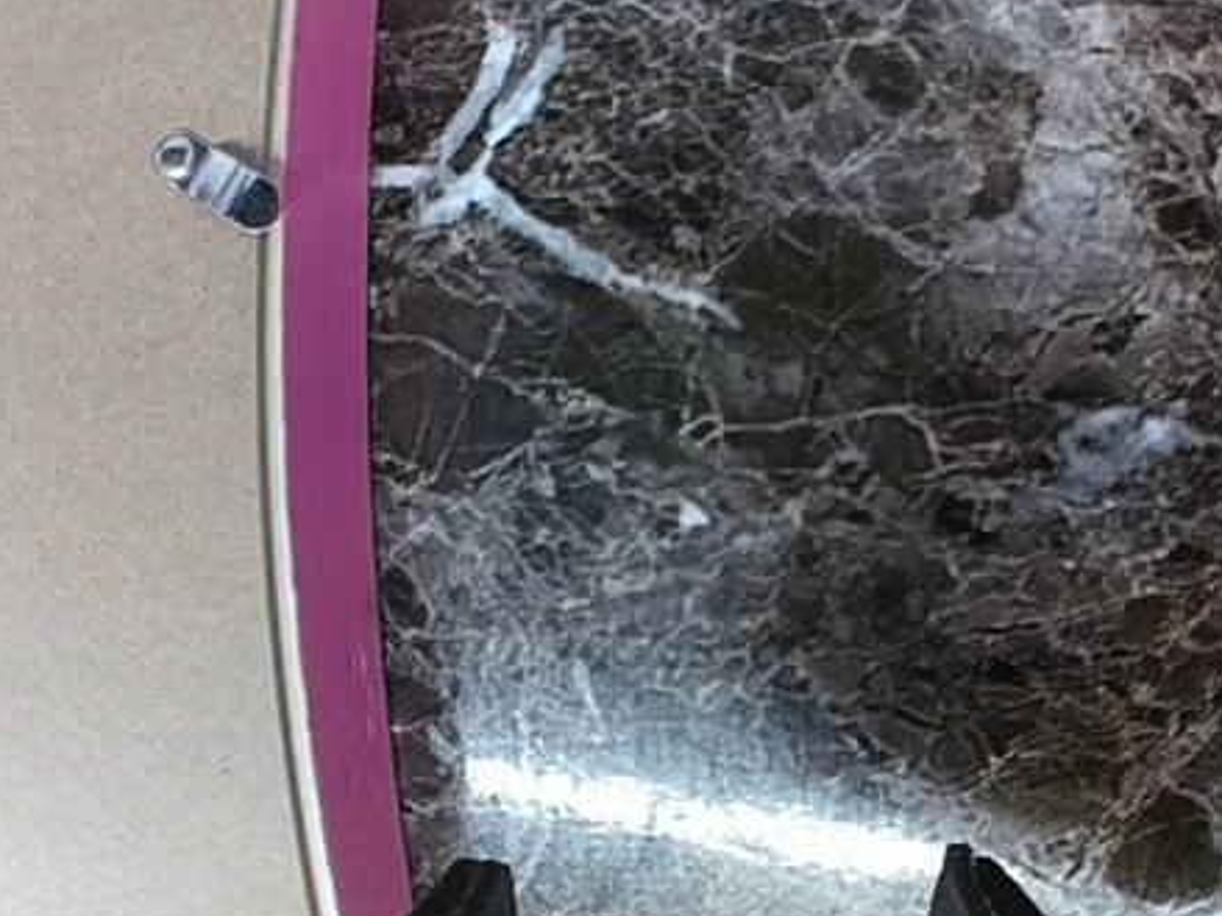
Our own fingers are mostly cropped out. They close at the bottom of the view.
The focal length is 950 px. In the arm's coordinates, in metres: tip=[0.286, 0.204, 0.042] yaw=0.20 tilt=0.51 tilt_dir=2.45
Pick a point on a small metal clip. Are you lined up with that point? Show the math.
Small metal clip: at (218, 179)
Where the gripper would land: (802, 789)
Error right in the picture ≈ -0.084 m
Error up in the picture ≈ 0.086 m
Picture right, in the arm's axes = (cos(yaw), sin(yaw)) = (cos(0.20), sin(0.20)) = (0.980, 0.199)
Picture up, in the arm's axes = (-sin(yaw), cos(yaw)) = (-0.199, 0.980)
Move = error right × picture right + error up × picture up = -0.084 × (0.980, 0.199) + 0.086 × (-0.199, 0.980) = (-0.099, 0.068) m
Goal = tip + move = (0.286, 0.204) + (-0.099, 0.068) = (0.187, 0.272) m
Distance to move = √((-0.099)² + 0.068²) = 0.120 m
Lined up (within 0.02 m)? 0.120 ≥ 0.02, so no
